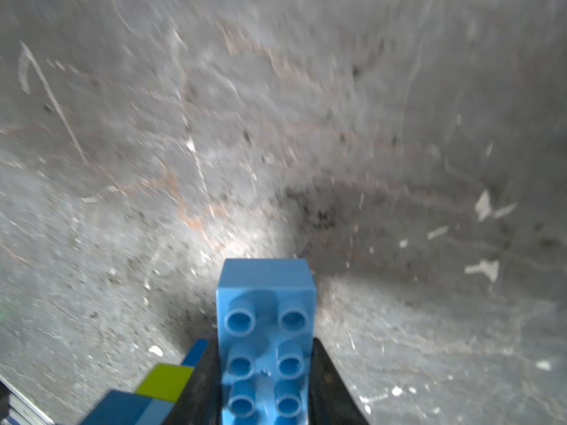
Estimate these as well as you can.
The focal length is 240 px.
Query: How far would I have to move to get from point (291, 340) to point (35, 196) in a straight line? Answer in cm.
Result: I'd say 20 centimetres.
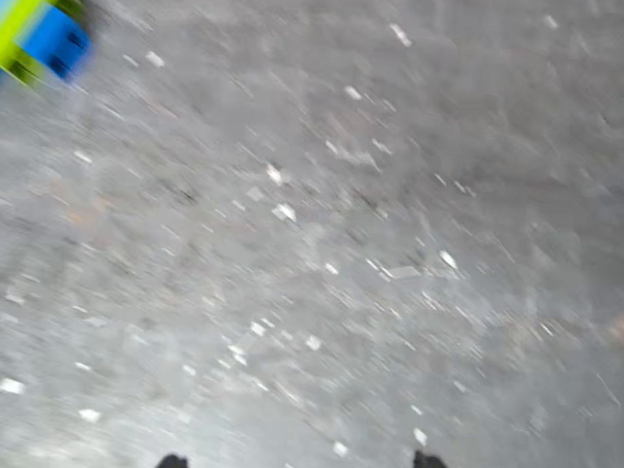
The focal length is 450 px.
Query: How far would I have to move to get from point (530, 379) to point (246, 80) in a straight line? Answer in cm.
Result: I'd say 26 centimetres.
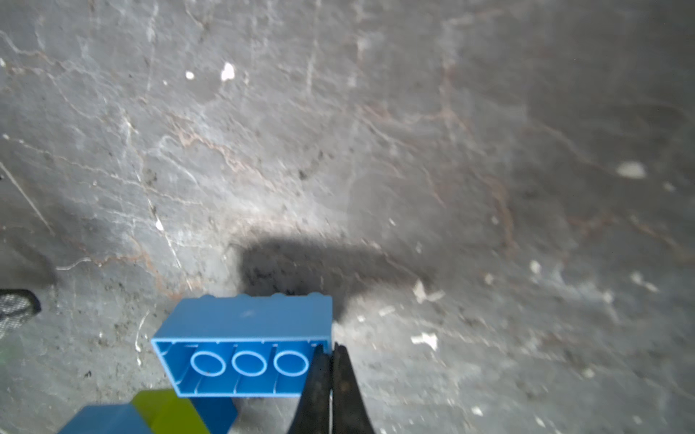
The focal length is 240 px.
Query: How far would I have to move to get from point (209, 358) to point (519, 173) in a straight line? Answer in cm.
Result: I'd say 14 centimetres.
